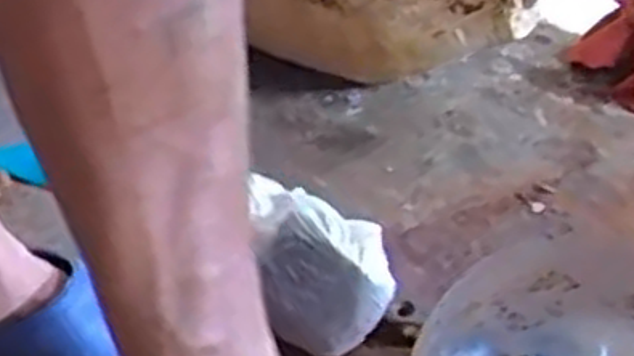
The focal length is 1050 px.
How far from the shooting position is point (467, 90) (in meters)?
0.95

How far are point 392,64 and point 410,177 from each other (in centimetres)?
9.5

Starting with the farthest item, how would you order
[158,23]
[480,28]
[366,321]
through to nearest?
1. [480,28]
2. [366,321]
3. [158,23]

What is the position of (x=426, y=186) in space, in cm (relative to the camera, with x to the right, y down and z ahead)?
(8.7, 0.7, 83.5)

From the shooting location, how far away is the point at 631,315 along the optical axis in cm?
65.9

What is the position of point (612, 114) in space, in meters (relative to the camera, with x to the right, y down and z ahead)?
(0.260, -0.056, 0.914)

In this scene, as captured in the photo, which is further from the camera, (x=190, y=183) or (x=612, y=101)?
(x=612, y=101)

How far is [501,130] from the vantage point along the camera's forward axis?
2.960 ft

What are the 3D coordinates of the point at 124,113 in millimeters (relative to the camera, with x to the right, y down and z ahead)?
(-57, -19, 315)

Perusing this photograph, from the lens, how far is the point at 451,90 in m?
0.94

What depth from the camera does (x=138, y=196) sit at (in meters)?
0.33

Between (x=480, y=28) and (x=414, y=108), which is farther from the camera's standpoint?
(x=414, y=108)

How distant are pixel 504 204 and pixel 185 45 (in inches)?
21.22

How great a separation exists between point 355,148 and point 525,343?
0.27 m

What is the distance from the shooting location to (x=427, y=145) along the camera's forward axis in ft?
2.90

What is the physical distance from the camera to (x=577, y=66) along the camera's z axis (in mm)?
981

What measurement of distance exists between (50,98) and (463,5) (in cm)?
52.8

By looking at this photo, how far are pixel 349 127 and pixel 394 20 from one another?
128 millimetres

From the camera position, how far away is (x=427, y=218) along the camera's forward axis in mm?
795

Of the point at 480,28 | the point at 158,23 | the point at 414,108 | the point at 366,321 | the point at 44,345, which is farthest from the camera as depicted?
the point at 414,108

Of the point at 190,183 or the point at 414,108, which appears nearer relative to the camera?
the point at 190,183

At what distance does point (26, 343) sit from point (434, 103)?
460 millimetres

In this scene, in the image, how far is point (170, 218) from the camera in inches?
13.25
